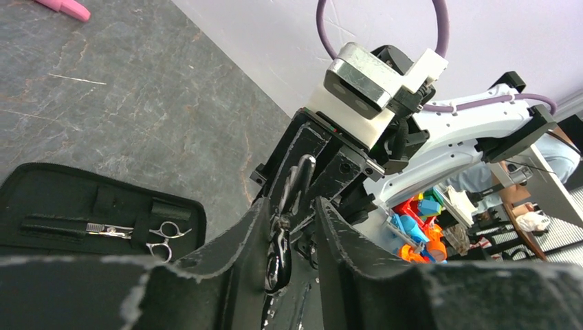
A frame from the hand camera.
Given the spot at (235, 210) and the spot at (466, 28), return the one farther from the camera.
The spot at (466, 28) is further.
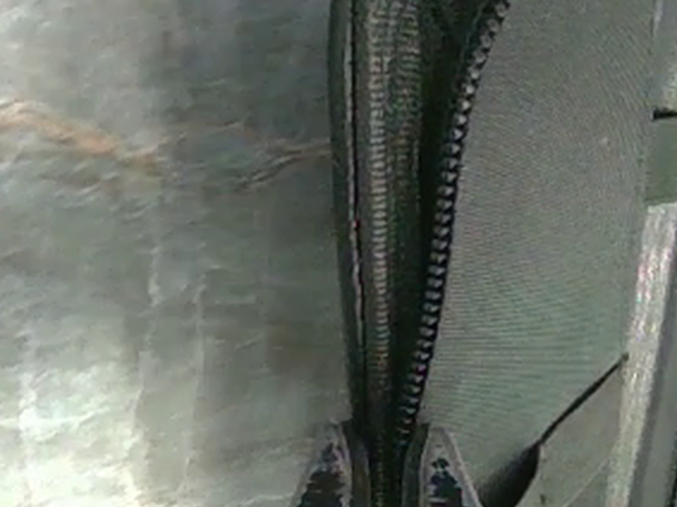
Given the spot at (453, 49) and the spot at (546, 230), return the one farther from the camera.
The spot at (546, 230) is further.
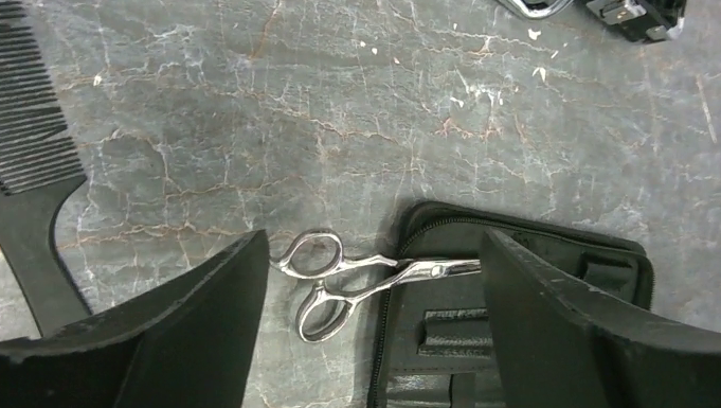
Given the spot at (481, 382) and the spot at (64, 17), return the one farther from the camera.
The spot at (481, 382) is further.
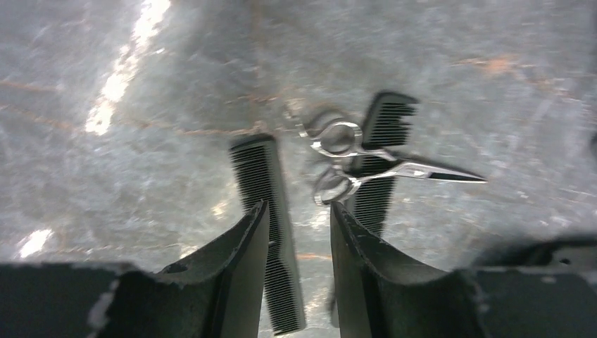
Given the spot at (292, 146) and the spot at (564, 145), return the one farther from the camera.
The spot at (564, 145) is further.
